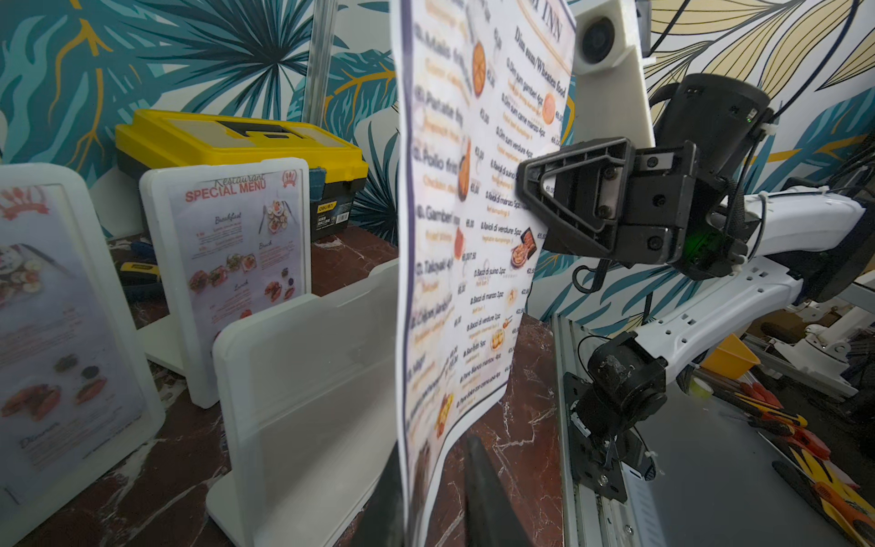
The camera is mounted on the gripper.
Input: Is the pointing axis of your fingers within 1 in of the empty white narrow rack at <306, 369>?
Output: No
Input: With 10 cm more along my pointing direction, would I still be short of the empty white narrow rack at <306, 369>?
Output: No
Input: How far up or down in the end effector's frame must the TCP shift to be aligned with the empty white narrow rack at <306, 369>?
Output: Down by 1.7 in
